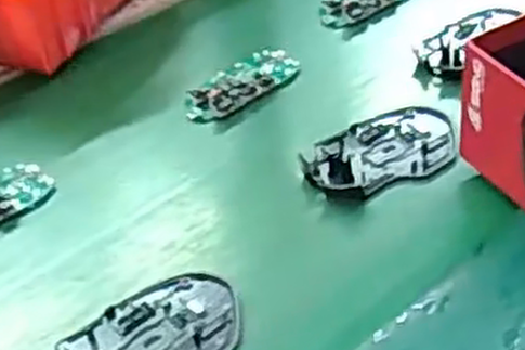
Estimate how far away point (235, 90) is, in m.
0.651
